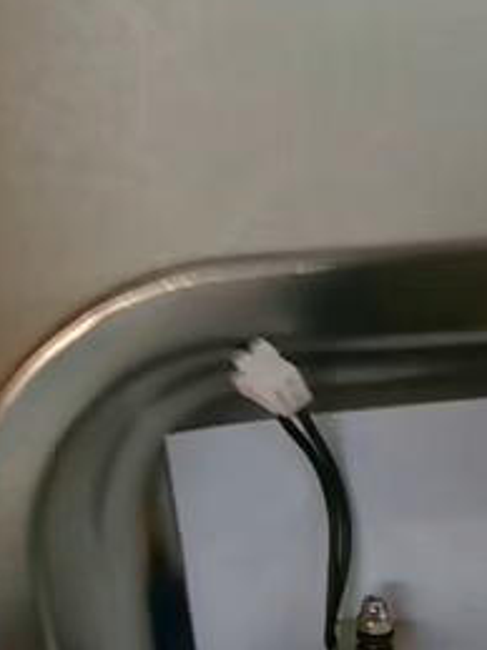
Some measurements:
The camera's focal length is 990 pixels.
Input: When you look at this picture and think about how far things are from the camera, which would you say is nearer, pixel column 106, row 71 or pixel column 428, row 327?
Options: pixel column 428, row 327 | pixel column 106, row 71
Output: pixel column 428, row 327
Input: checking depth order, pixel column 194, row 518 or pixel column 259, row 372 nearer the camera?
Options: pixel column 259, row 372 | pixel column 194, row 518
Output: pixel column 259, row 372
Input: Guess how far pixel column 327, row 558 is from the lens.
Options: 31.7 centimetres | 22.3 centimetres | 15.6 centimetres | 45.2 centimetres
Output: 15.6 centimetres
Input: Please report the distance between the lens and pixel column 475, row 294.
Options: 12.2 centimetres | 22.5 centimetres
Output: 12.2 centimetres
Input: Please tell me the depth of pixel column 417, row 425 as seen from the camera.
Options: 27.8 centimetres | 8.4 centimetres | 15.3 centimetres
Output: 15.3 centimetres
Input: Measure the straight-line distance from pixel column 106, row 71 to pixel column 428, row 327.
Options: 60.4 centimetres | 13.0 centimetres | 28.0 centimetres | 6.0 centimetres
Output: 6.0 centimetres
